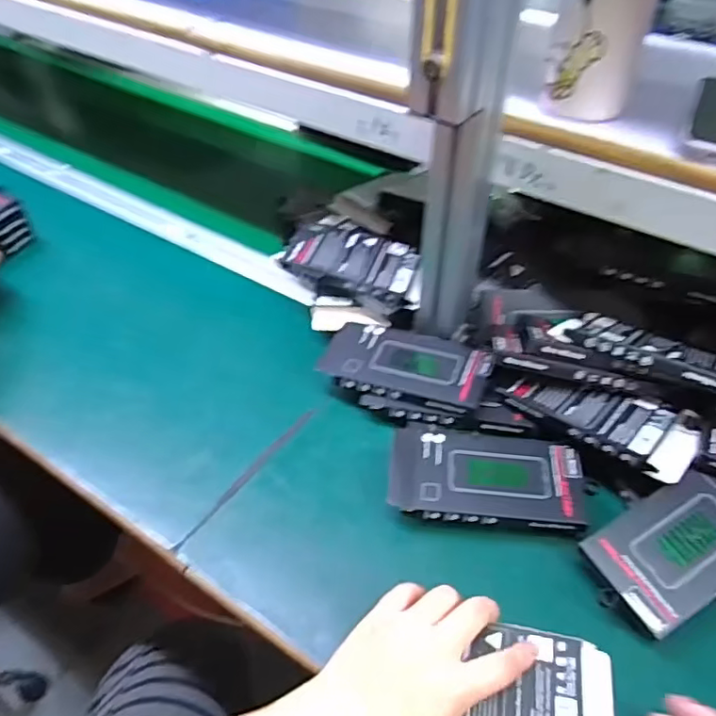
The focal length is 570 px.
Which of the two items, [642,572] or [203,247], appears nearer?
[642,572]

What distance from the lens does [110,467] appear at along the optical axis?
498 mm

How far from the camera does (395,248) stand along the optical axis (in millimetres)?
612

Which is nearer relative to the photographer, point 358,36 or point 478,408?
point 478,408

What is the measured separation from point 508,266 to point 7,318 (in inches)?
20.68

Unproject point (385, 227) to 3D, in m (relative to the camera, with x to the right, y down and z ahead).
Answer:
(0.032, -0.145, 0.655)

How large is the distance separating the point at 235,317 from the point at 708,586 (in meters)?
0.50

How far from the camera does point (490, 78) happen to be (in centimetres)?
39.9

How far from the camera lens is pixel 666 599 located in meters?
0.37

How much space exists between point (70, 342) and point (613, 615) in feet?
1.83

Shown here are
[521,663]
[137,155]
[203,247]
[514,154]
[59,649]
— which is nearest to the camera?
[521,663]

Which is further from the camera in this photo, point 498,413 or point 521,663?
point 498,413

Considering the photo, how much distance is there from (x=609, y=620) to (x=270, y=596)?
0.789 ft

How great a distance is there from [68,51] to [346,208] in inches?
38.24

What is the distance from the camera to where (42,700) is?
39.31 inches

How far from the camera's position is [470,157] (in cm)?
44.3

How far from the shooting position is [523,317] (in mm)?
542

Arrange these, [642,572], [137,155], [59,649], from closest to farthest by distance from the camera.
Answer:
1. [642,572]
2. [59,649]
3. [137,155]

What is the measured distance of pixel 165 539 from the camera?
1.446 ft

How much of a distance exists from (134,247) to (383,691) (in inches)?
22.92

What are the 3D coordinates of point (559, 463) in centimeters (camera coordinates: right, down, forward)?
(16.5, 8.7, 45.8)

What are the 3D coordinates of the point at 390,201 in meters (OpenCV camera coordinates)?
(0.038, -0.178, 0.669)

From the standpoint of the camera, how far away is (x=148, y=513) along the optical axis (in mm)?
460
